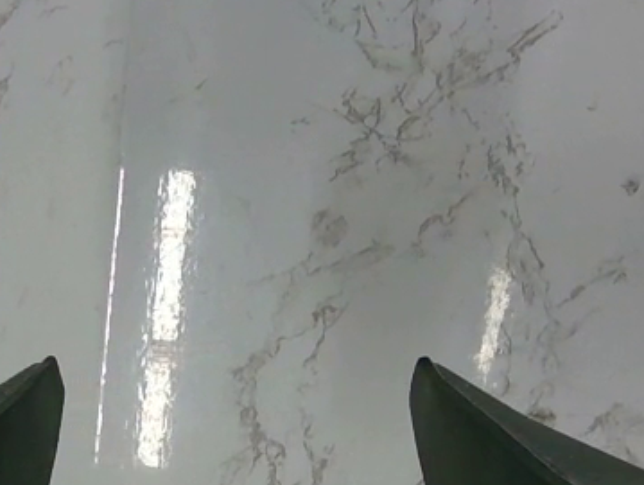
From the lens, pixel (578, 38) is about 9.1 inches away.
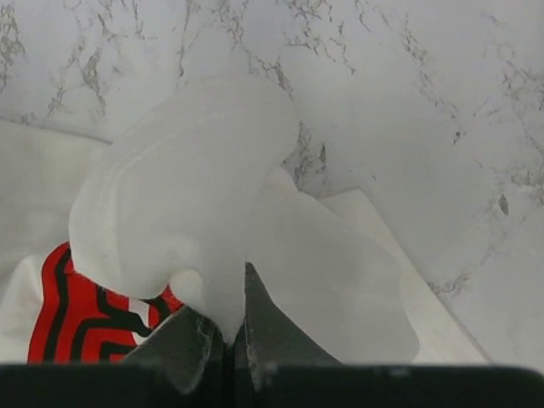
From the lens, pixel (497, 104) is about 13.8 inches away.
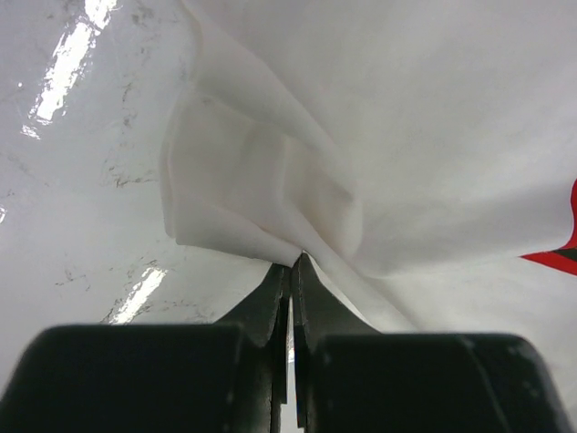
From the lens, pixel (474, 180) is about 7.0 inches away.
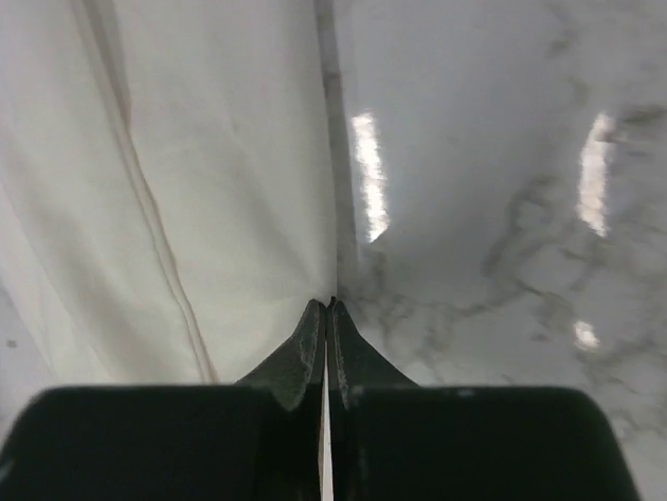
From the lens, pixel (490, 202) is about 4.6 inches away.
